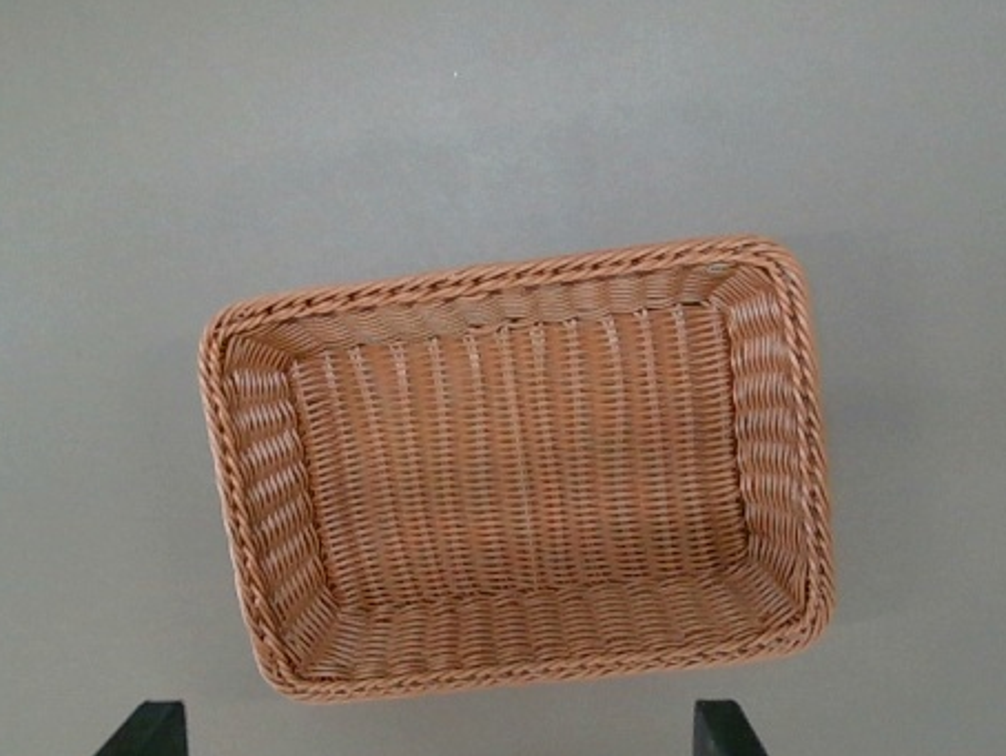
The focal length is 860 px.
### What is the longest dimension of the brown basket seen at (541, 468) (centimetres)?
34.1 cm, roughly.

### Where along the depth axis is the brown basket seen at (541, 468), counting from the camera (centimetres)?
Estimated at 54.3 cm.

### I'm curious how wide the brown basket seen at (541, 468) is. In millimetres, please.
I'd say 240 mm.

